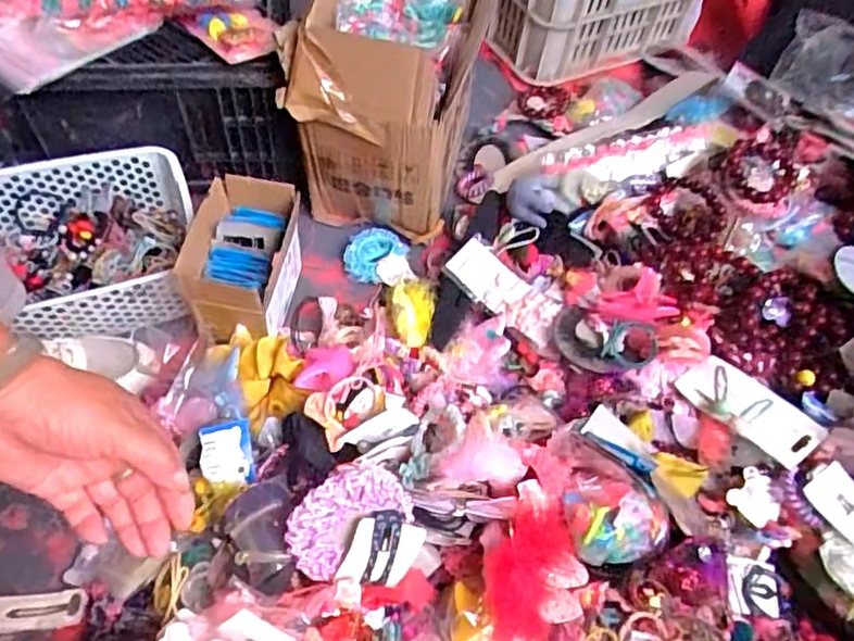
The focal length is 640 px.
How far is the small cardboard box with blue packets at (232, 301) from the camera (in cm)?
67.2
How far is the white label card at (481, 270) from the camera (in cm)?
72.5
